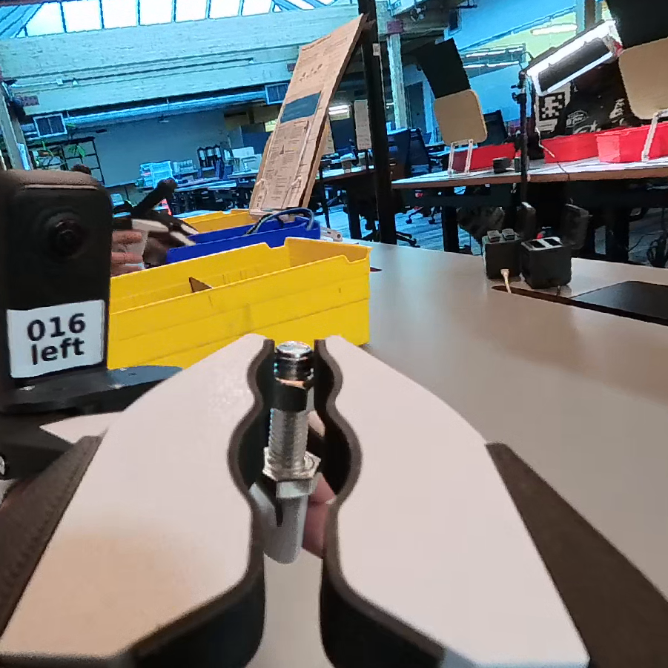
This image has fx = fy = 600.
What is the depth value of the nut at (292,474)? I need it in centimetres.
14.7 cm
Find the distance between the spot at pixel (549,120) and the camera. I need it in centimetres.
295.5 cm
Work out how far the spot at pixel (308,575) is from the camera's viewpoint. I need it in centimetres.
30.1 cm
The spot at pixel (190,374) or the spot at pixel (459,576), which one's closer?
The spot at pixel (459,576)
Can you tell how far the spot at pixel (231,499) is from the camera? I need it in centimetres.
8.2 cm
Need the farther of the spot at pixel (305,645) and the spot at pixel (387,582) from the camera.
The spot at pixel (305,645)
